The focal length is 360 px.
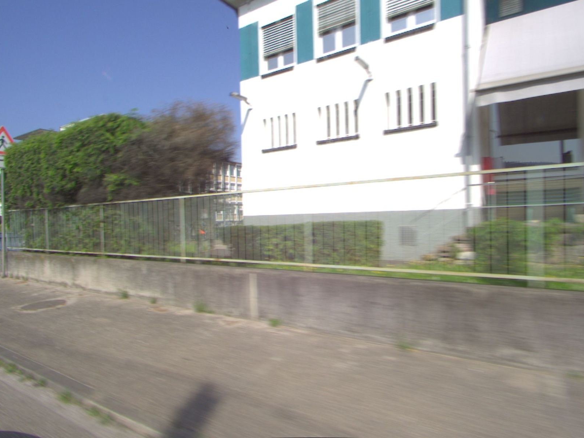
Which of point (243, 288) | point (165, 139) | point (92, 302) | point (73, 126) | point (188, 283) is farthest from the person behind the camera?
point (73, 126)

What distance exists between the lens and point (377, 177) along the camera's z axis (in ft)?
30.0

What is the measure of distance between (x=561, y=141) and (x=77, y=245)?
2040 cm

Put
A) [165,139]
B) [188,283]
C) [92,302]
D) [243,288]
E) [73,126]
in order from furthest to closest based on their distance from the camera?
[73,126] > [92,302] > [165,139] > [188,283] > [243,288]

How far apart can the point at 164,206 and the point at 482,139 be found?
7.11 meters

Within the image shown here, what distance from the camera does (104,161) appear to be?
7198mm

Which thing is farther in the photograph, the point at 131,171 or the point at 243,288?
the point at 131,171

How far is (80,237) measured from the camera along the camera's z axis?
27.2 feet

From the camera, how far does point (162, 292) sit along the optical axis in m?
6.14

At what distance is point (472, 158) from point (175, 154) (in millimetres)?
6158

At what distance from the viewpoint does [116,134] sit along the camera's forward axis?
7079 millimetres

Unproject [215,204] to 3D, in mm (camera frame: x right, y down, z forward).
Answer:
(-1450, -252, 6929)

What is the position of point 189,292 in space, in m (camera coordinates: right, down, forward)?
(-1.62, 1.12, 5.74)

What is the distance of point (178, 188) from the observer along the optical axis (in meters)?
6.27

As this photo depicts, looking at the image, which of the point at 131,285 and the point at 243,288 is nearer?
the point at 243,288

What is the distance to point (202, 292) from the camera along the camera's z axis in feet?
18.3

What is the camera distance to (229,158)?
6711 mm

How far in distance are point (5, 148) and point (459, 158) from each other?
11.6 meters

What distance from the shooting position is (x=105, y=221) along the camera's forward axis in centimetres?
749

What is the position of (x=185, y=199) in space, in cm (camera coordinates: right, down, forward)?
(-210, -37, 723)

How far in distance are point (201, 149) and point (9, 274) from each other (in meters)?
9.15

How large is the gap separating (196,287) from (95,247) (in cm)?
347
